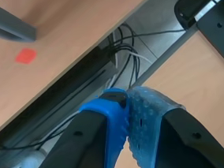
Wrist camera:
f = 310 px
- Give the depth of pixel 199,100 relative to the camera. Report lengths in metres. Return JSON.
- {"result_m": 0.379}
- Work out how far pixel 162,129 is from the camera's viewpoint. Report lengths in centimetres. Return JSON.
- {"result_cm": 10.5}
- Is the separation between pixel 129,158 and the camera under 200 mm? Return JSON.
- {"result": false}
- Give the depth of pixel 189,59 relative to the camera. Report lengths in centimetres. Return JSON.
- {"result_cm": 38.0}
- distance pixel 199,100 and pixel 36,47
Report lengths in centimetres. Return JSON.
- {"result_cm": 21.9}
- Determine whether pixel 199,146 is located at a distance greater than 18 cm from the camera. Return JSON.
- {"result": false}
